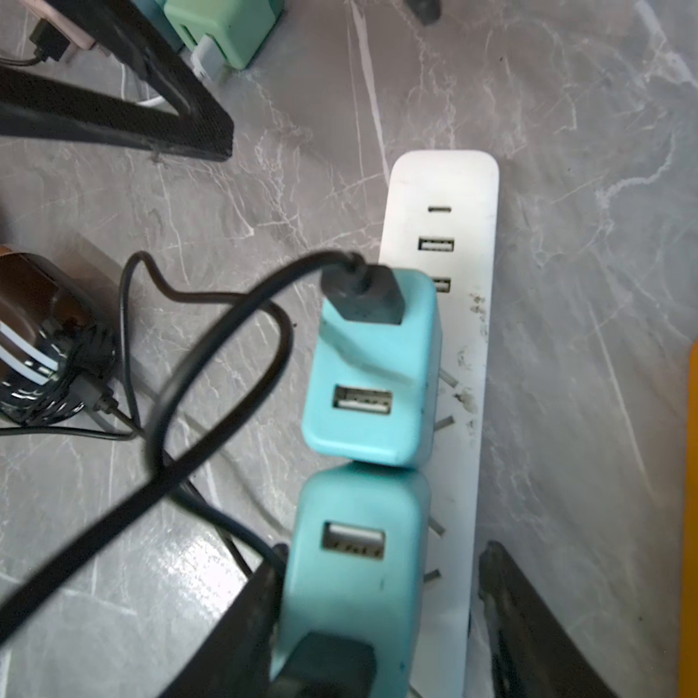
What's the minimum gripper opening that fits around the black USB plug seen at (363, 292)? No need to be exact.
16 mm.
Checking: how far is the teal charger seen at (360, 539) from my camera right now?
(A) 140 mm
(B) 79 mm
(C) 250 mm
B
